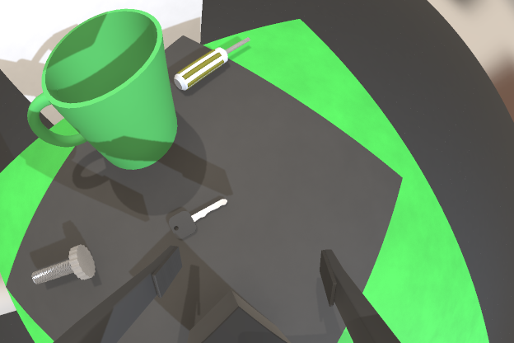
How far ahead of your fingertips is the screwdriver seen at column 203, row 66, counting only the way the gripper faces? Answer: Around 9.5cm to go.
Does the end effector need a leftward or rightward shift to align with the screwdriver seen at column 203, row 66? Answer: I'm going with left.
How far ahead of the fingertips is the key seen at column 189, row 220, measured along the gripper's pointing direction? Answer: 4.3cm ahead.
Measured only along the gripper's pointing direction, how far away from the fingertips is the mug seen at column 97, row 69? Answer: It's 1.9cm.
